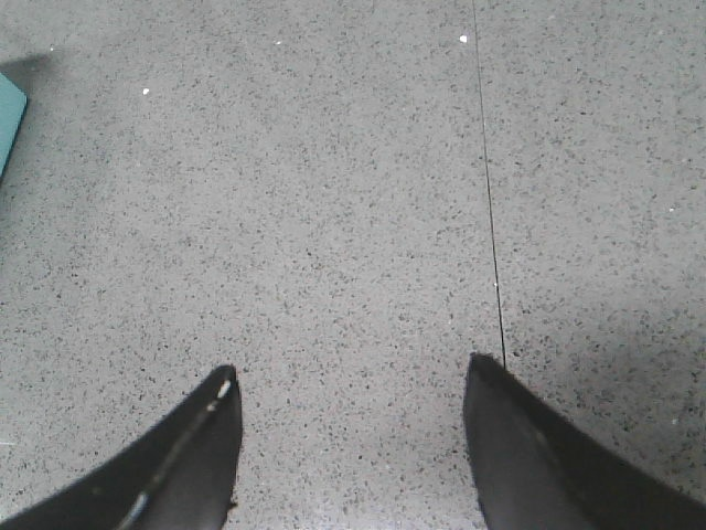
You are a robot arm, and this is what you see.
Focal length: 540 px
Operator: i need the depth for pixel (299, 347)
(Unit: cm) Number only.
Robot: 34.1
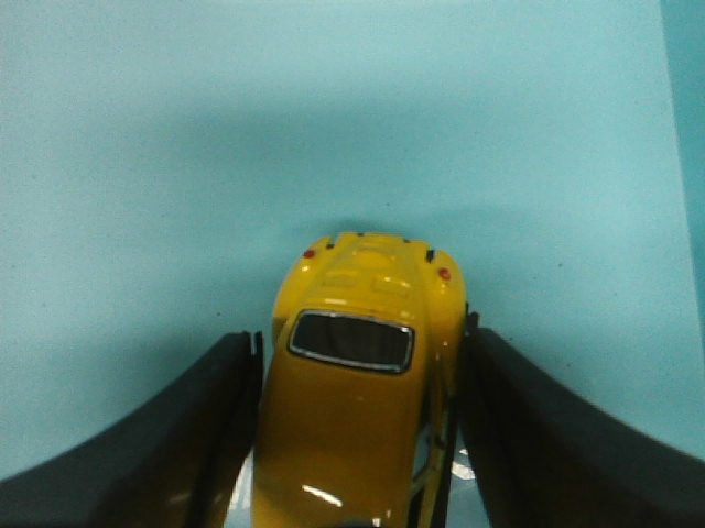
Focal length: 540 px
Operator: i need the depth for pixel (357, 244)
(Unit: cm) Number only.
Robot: 12.9
